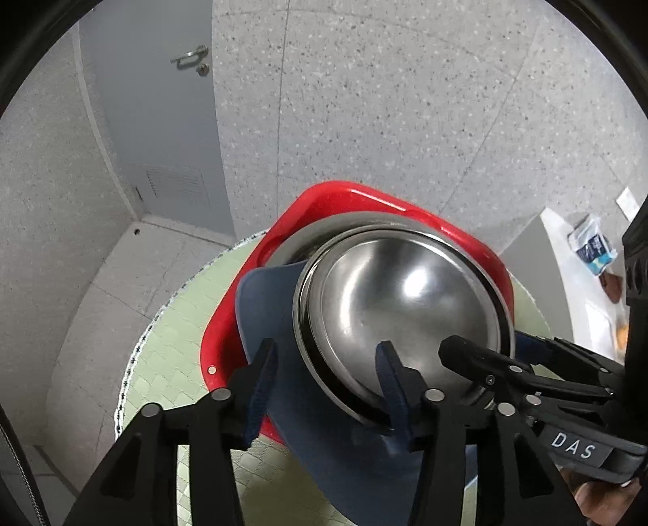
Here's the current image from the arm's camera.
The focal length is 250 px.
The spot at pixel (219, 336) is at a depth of 17.3 centimetres.
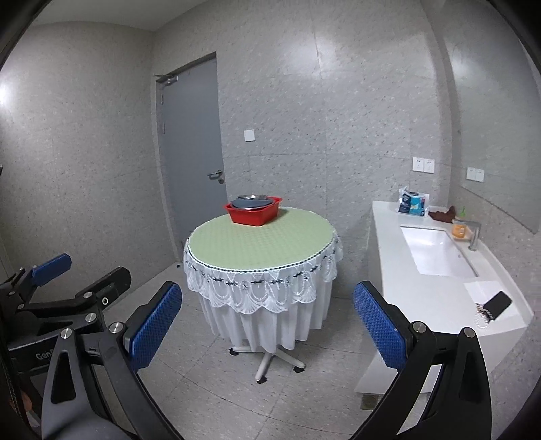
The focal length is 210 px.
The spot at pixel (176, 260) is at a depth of 240.9 centimetres.
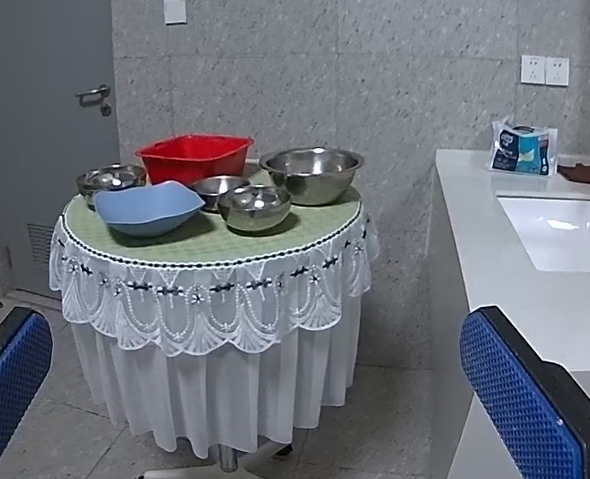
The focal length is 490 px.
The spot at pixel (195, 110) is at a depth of 167.8 centimetres.
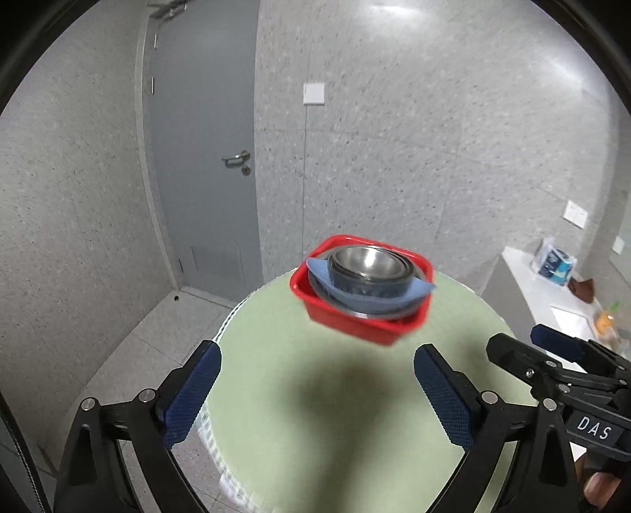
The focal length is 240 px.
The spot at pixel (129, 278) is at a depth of 145.0 centimetres.
